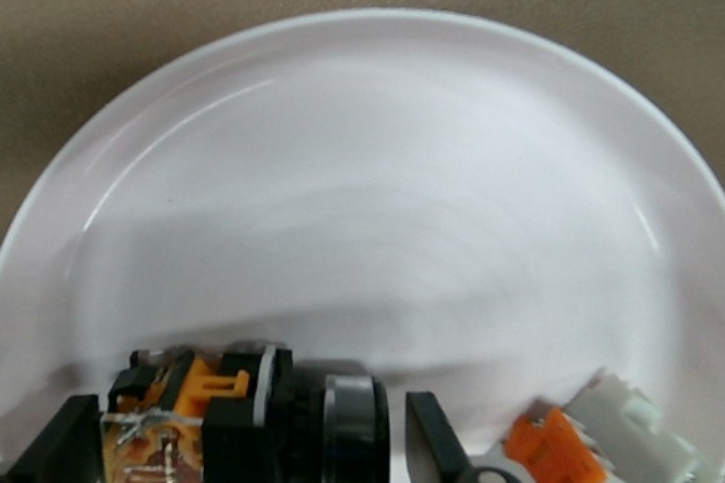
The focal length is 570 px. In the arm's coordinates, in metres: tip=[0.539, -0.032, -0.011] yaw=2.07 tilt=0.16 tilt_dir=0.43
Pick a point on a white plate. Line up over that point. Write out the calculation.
White plate: pixel (425, 197)
Going straight down, the gripper lands at: (252, 408)
Gap right in the image ≈ 0.045 m
Gap up in the image ≈ 0.064 m
Image right, in the arm's axes = (cos(yaw), sin(yaw)) = (cos(2.07), sin(2.07)) = (-0.479, 0.878)
Image up, in the arm's axes = (-sin(yaw), cos(yaw)) = (-0.878, -0.479)
Move = gap right × image right + gap up × image up = 0.045 × (-0.479, 0.878) + 0.064 × (-0.878, -0.479) = (-0.078, 0.009) m
Target = tip + move = (0.539, -0.032) + (-0.078, 0.009) = (0.461, -0.023) m
Distance to move = √((-0.078)² + 0.009²) = 0.079 m
Lined up to begin with (within 0.02 m)? 0.079 ≥ 0.02, so no
